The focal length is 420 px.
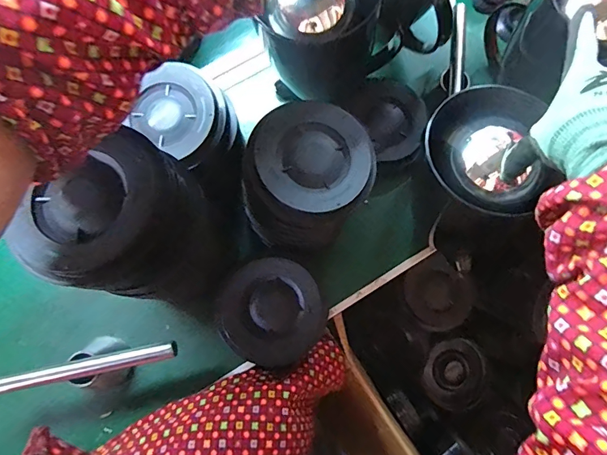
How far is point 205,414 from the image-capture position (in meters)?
0.449

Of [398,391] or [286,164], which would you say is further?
[398,391]

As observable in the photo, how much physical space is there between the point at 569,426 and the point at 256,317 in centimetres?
31.8

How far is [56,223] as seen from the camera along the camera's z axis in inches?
12.47

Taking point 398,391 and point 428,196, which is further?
point 398,391

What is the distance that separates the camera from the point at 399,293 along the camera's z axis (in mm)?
631

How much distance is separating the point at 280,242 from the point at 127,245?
0.235 meters

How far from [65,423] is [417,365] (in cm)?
47.1

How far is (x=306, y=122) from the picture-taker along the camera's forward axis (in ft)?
1.323

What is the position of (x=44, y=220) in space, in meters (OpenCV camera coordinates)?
(-0.184, -0.005, 0.317)

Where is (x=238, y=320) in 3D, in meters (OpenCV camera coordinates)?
(-0.069, 0.100, 0.462)

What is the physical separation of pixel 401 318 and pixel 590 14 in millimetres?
445

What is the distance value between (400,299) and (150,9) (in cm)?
50.6

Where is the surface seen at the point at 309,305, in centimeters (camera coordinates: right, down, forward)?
(0.8, 8.6, 46.7)

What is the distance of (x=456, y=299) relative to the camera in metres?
0.629

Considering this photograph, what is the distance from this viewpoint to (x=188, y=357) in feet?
1.727

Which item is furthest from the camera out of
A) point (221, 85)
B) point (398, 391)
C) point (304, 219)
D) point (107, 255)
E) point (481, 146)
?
point (398, 391)

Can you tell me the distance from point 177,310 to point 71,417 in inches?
6.53

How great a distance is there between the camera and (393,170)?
21.18 inches

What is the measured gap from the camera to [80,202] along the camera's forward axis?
0.320m

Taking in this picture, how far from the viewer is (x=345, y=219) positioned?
0.536 meters

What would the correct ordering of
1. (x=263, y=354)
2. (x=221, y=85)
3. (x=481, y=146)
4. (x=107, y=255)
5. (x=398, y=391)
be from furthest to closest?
(x=398, y=391)
(x=221, y=85)
(x=263, y=354)
(x=481, y=146)
(x=107, y=255)

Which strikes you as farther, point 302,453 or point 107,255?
point 302,453
